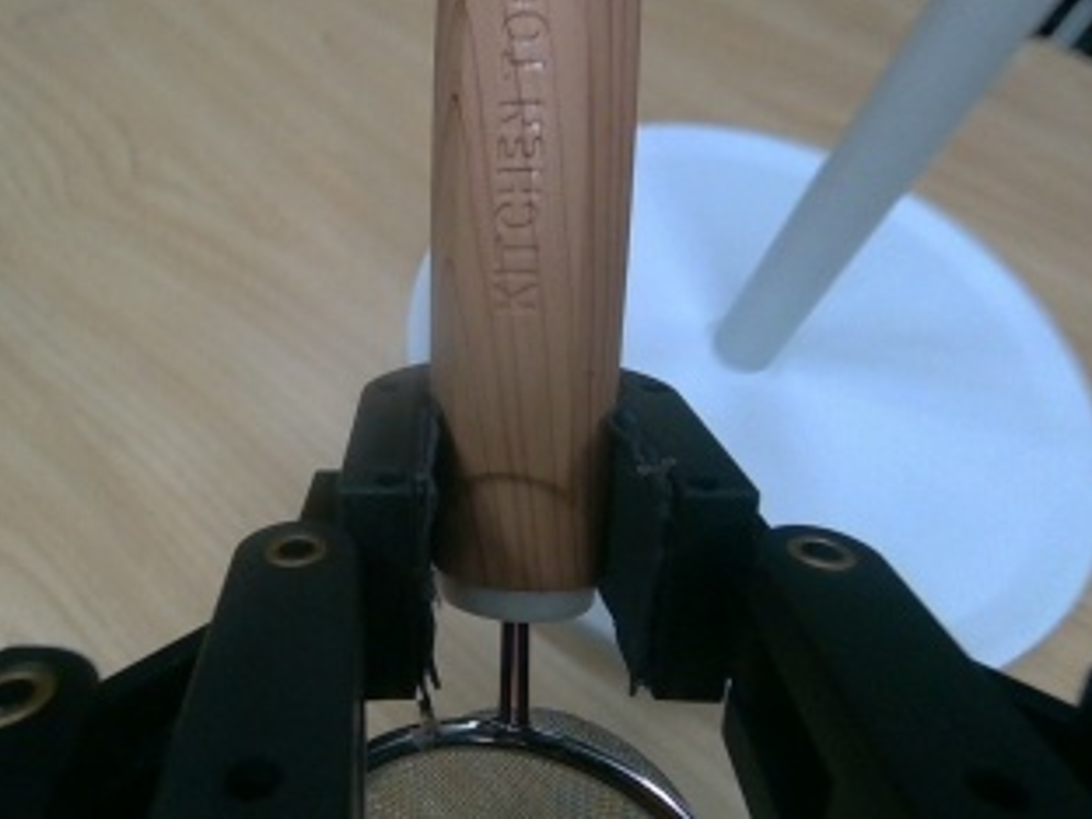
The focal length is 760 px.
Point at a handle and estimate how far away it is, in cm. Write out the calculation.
Location: (537, 36)
Edge pixels: (436, 297), (622, 302)
Apparent size = sqrt((622 - 436)**2 + (302 - 297)**2) = 186 px
True size ~ 2.2 cm
Depth = focal length * true size / apparent size = 760 * 2.2 / 186 = 9.0 cm
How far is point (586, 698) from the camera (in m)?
0.188
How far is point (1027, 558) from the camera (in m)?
0.201
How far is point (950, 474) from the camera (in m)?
0.216
